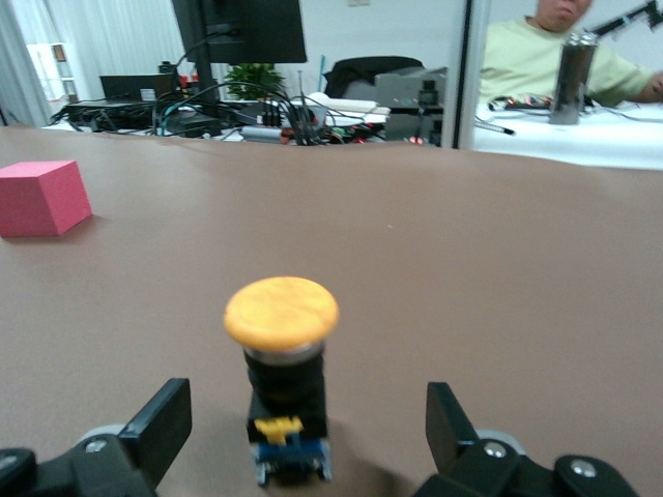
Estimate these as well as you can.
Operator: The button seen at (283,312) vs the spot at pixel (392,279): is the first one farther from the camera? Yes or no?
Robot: No.
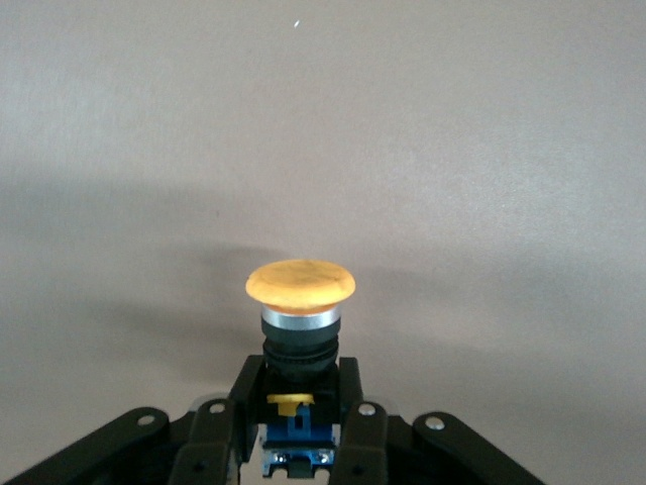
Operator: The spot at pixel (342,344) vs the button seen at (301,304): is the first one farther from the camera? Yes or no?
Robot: Yes.
